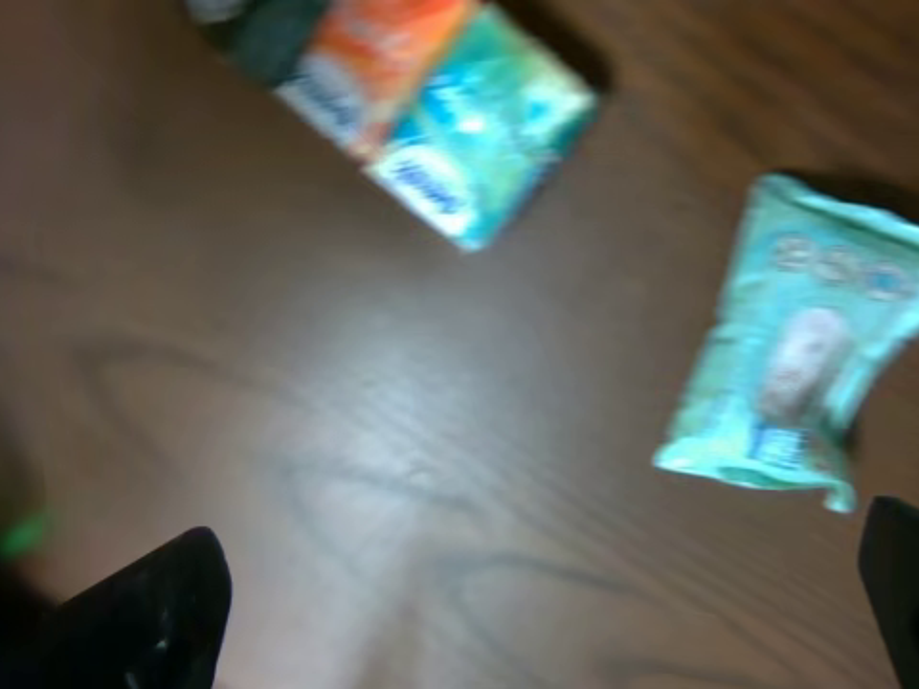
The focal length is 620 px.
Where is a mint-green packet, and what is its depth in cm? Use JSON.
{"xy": [849, 278], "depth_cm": 21.5}
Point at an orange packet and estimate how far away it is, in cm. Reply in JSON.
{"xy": [381, 39], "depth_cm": 21.8}
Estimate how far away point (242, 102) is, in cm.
26.0
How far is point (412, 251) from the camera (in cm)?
26.6
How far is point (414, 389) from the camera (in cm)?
28.2
